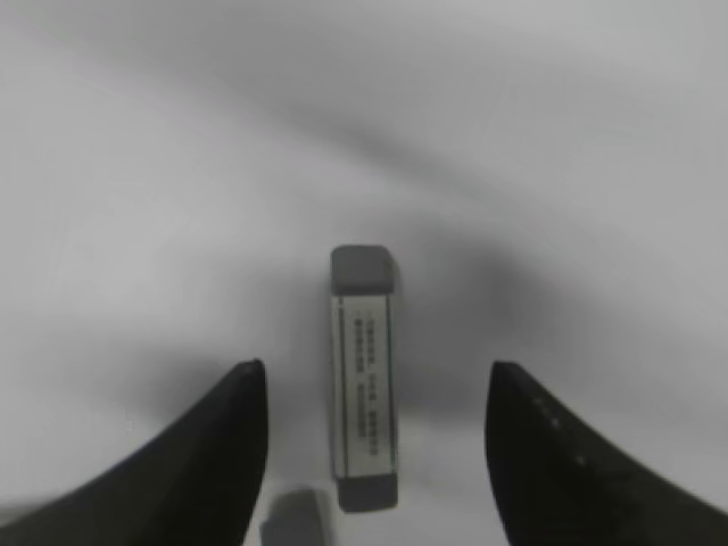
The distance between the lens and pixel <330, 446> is 0.15 metres.
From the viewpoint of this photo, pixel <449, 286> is 0.15 metres away.
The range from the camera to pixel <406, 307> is 0.15 metres.
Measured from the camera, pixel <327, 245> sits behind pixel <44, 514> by 0.08 metres.
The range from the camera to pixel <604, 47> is 0.15 metres.
